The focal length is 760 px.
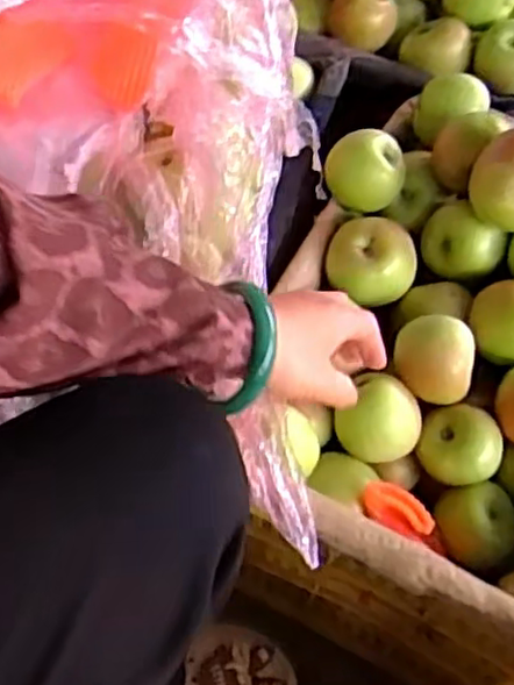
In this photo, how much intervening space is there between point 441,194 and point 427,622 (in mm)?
363

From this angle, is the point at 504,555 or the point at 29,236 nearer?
the point at 29,236

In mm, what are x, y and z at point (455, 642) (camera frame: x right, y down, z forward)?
(153, 232, 586)

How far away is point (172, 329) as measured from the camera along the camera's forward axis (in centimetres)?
36.5

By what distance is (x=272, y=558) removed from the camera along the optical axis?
2.162 feet

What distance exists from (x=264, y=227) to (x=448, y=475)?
0.244 meters

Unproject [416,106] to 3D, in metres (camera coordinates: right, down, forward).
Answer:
(0.153, -0.227, 0.756)

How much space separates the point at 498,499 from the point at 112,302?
40.3 centimetres

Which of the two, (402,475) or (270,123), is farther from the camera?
(402,475)

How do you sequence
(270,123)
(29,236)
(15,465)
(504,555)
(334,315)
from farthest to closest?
(504,555) → (270,123) → (334,315) → (15,465) → (29,236)

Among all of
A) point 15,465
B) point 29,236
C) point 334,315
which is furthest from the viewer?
point 334,315

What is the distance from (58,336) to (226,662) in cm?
40.7

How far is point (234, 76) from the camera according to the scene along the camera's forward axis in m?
0.541

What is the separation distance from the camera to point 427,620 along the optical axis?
581 millimetres

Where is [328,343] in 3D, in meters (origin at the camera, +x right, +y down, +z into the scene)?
(0.042, 0.001, 0.452)

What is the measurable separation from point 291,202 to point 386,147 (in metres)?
0.092

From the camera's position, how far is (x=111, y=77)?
0.604 meters

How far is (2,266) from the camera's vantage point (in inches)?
12.12

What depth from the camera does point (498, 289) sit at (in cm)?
63.0

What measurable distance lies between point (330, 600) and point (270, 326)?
0.349 metres

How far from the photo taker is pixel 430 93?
0.725 metres

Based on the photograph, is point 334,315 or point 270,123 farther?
point 270,123

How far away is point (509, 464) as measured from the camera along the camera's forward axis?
61.9cm
